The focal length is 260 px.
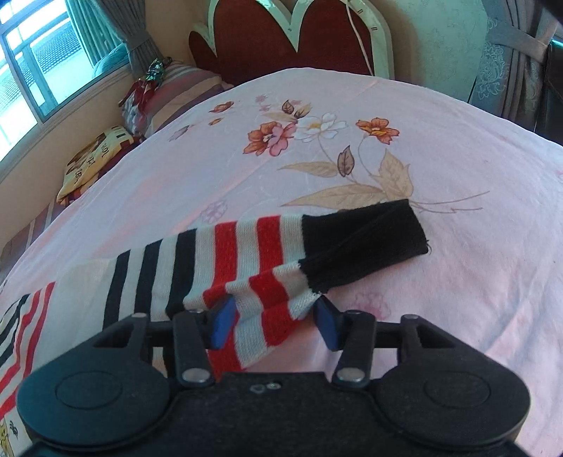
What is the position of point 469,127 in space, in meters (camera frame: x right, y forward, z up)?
(0.195, 0.193, 0.113)

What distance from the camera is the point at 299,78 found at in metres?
0.357

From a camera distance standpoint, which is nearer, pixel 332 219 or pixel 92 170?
pixel 332 219

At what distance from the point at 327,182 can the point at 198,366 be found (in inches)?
6.67

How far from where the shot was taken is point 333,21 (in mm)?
600

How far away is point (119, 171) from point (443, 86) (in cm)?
83.2

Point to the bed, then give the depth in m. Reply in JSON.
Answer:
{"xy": [440, 168], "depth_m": 0.172}

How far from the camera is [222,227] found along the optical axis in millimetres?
183

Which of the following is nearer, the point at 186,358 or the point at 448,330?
the point at 186,358

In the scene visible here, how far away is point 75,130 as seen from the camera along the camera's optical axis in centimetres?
120.1

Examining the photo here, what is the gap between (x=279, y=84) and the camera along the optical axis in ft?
1.169

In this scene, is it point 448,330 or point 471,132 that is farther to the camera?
point 471,132

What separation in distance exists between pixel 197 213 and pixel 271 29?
100.9cm

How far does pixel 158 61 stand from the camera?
112.6cm

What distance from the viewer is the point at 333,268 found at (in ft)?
0.458

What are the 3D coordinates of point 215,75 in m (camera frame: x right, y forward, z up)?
(-0.274, 0.976, 0.732)

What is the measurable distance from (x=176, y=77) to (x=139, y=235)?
1.093 metres

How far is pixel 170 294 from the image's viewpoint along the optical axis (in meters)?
0.158
